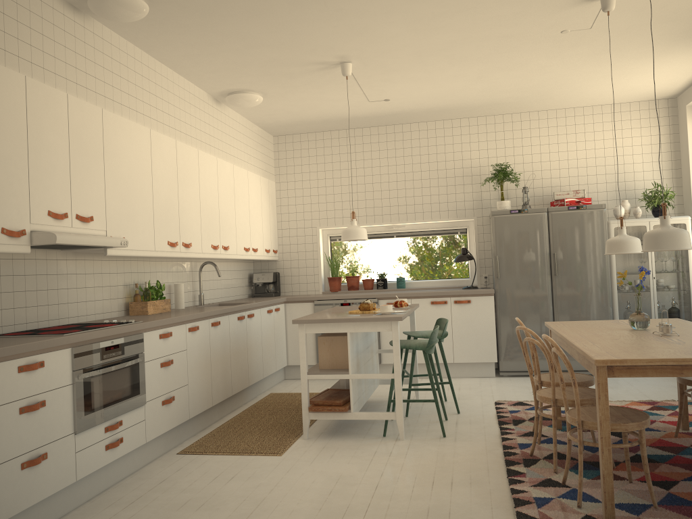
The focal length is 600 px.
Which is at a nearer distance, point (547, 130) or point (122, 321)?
point (122, 321)

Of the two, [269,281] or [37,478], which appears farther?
[269,281]

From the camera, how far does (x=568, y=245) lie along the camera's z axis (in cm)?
618

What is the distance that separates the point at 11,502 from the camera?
2680 mm

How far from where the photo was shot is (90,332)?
10.7ft

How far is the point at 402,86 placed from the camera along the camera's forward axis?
5.61 meters

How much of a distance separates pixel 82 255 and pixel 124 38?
5.09ft

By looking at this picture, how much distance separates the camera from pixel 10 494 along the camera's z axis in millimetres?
2675

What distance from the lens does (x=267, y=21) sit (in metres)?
4.03

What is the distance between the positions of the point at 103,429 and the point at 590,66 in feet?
15.8

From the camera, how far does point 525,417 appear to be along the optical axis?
455cm

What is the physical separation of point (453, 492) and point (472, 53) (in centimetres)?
336

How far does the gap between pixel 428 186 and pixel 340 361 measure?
3202mm

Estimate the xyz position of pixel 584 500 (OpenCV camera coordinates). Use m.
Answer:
(1.18, 1.21, 2.95)

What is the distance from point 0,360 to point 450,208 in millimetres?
5179

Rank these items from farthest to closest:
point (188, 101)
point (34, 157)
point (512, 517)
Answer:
point (188, 101), point (34, 157), point (512, 517)

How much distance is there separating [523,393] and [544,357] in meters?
0.87

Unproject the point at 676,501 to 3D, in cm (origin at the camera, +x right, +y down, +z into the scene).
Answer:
(160, 119, 291)

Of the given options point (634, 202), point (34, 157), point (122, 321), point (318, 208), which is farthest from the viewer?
point (318, 208)

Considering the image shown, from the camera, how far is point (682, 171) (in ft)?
21.1

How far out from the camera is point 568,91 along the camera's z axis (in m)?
6.04

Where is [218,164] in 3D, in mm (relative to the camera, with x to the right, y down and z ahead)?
(-1209, -860, 5689)
